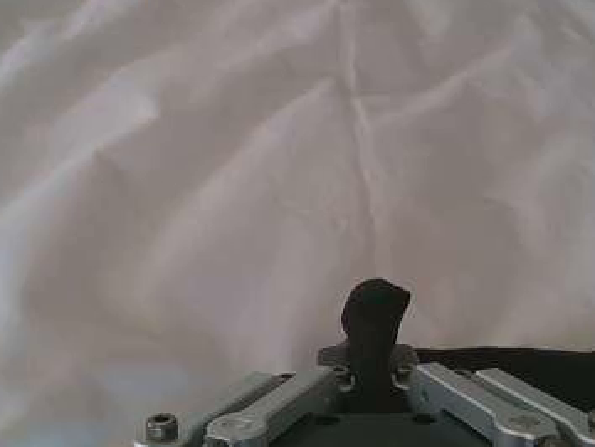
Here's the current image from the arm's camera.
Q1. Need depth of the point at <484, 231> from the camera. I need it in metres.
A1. 0.335m

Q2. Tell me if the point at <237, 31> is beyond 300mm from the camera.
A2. yes

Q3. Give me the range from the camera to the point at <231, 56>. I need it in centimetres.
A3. 43.1cm

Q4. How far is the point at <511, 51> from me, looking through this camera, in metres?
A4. 0.630m

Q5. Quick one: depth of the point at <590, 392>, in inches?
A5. 9.7in

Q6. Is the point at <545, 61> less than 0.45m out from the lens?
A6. no

